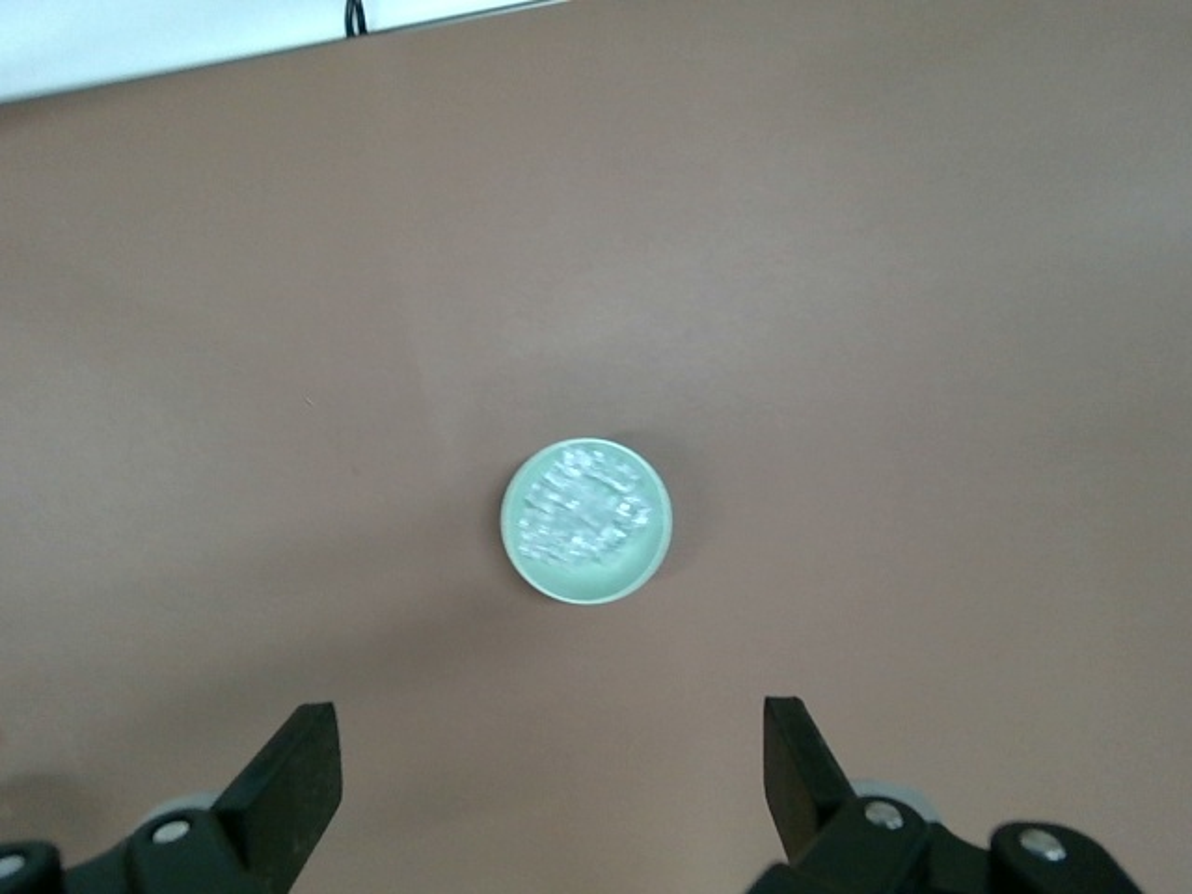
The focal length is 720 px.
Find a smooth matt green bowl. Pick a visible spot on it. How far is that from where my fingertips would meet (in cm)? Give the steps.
Where the fingertips would meet: at (552, 712), depth ≈ 16.4 cm
Smooth matt green bowl: at (589, 585), depth ≈ 59.7 cm
Forward = object depth − fingertip depth = 59.7 − 16.4 = 43.3 cm
Right of the fingertips ≈ 0.2 cm
Down from the fingertips ≈ 5.3 cm
Distance = √(forward² + right² + down²) = √(43.3² + 0.2² + 5.3²) = 43.6 cm
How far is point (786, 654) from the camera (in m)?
0.65
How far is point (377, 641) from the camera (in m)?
0.63
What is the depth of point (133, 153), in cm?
59.1
